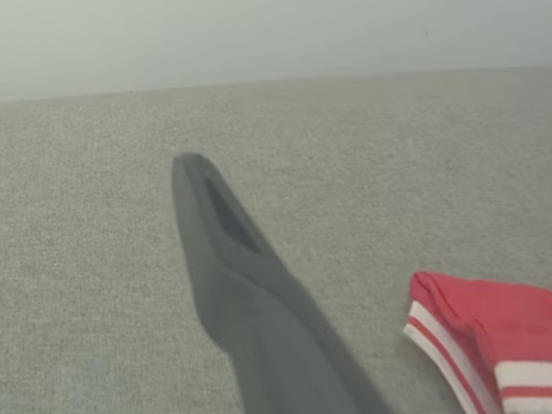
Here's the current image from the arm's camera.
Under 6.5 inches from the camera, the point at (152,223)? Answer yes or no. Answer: no
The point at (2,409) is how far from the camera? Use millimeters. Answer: 223 millimeters or so.
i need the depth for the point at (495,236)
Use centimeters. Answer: That's 33.3 centimeters.
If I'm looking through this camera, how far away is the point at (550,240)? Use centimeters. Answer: The camera is 33.4 centimeters from the point at (550,240).
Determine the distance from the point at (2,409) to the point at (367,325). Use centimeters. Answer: Roughly 15.7 centimeters in a straight line.
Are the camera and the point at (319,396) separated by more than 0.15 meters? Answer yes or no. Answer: no
